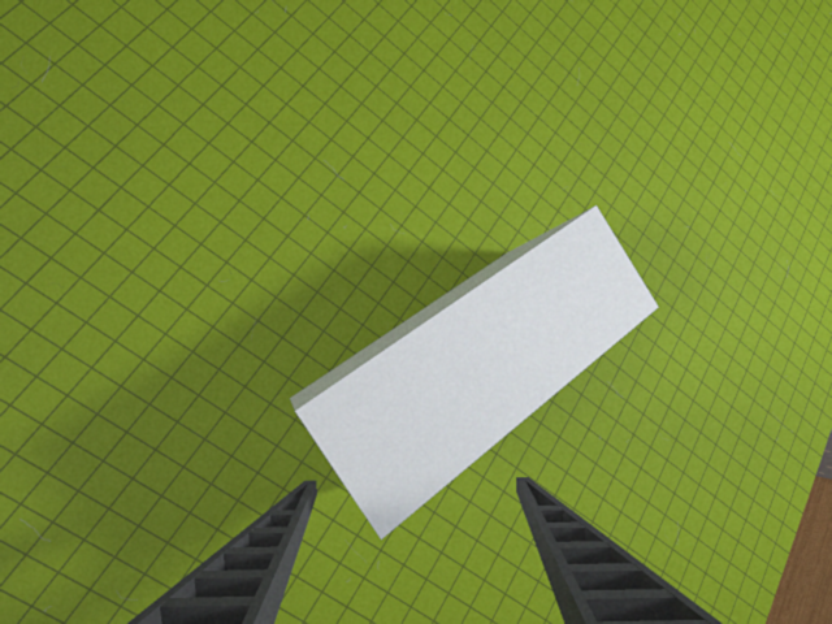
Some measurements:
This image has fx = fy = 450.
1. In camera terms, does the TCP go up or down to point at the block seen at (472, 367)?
Move the hand up.
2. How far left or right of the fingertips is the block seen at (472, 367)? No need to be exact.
It's 20 millimetres right.
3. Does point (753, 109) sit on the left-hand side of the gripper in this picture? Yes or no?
no
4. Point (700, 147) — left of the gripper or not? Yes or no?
no
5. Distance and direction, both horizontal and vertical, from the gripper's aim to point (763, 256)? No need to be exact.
I'd say 236 millimetres right and 71 millimetres up.
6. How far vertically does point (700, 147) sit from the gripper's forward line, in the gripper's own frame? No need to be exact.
That's 143 millimetres up, gripper frame.
